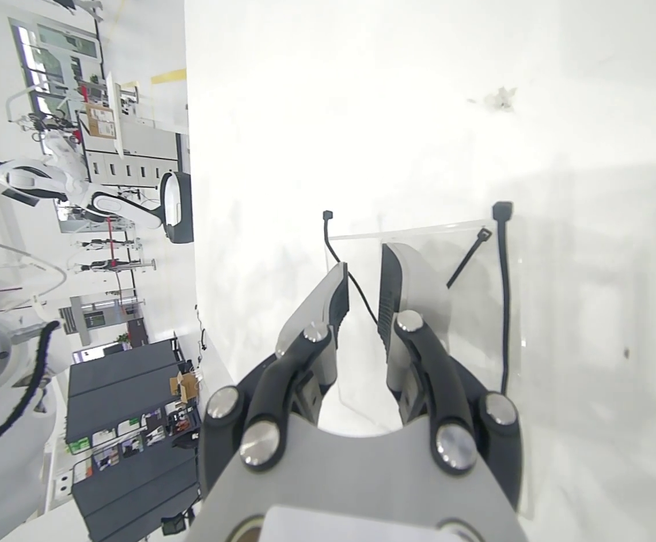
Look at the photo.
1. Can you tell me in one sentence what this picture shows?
A two-fingered gripper reaches over a white surface where black cable ties and a clear plastic sheet or bag lie, with a lab-like room appearing sideways on the left.
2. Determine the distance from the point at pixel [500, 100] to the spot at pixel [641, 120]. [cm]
4.6 centimetres
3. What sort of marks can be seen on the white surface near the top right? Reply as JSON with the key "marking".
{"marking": "a faint greyish smudge"}
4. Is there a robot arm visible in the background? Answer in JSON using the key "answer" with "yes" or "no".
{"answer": "yes"}
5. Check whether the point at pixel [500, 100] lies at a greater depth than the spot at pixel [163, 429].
No
